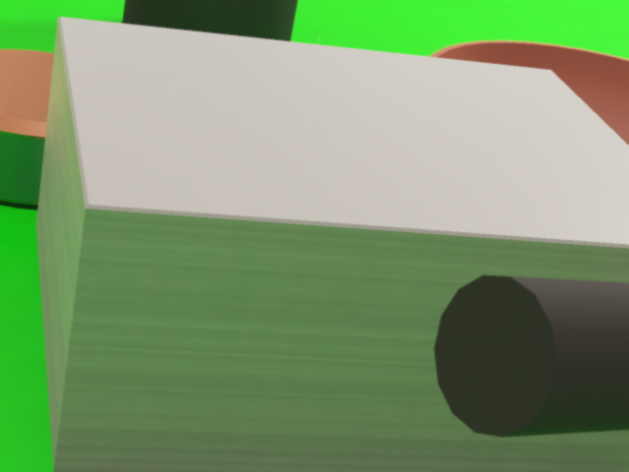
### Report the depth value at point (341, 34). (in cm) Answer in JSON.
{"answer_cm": 78.3}

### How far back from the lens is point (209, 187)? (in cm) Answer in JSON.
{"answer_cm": 35.9}

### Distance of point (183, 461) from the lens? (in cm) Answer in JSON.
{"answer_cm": 37.6}

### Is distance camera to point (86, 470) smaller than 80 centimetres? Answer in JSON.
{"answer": true}

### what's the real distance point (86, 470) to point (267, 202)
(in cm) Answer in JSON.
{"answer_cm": 8.8}

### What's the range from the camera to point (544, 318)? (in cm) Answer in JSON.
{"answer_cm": 18.0}

